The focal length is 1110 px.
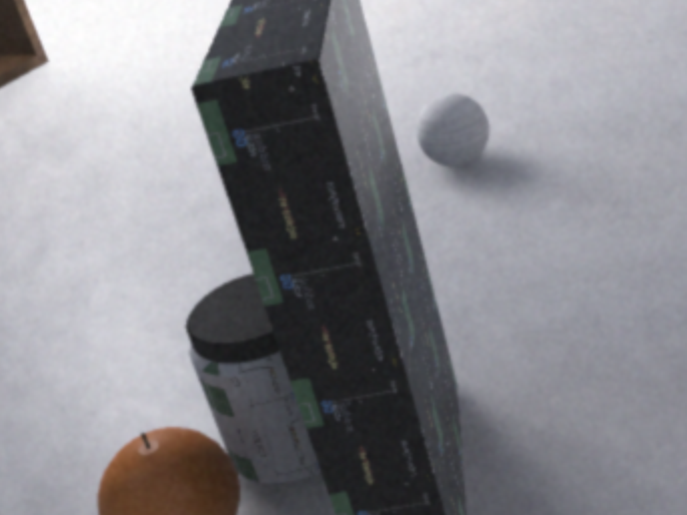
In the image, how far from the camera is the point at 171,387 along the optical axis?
0.819 meters

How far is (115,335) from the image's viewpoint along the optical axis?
90.4cm

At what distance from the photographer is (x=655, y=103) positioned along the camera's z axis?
1.021 meters

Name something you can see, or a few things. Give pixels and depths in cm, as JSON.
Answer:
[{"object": "box", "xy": [343, 271], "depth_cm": 46.7}, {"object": "ball", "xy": [453, 129], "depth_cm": 96.7}]

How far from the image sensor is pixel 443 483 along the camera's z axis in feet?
1.801

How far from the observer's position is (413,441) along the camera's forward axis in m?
0.511

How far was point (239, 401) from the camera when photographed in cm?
65.8

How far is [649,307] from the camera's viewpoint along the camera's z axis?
75.1 cm

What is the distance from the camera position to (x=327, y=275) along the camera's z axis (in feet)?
1.535

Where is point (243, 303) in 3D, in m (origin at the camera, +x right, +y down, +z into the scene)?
(-0.060, 0.028, 0.676)

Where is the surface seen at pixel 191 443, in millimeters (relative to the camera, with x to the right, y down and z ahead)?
(-85, 105, 638)
